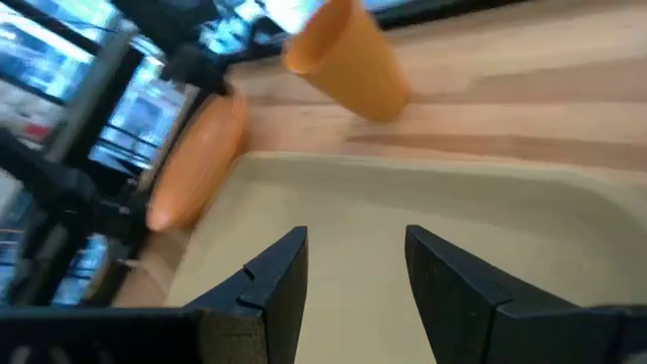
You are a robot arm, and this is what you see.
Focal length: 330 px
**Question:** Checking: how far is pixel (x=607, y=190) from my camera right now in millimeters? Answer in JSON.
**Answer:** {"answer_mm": 170}

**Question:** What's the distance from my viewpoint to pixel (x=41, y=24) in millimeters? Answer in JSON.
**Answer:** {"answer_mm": 1034}

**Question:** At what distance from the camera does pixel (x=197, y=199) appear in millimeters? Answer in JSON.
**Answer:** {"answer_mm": 454}

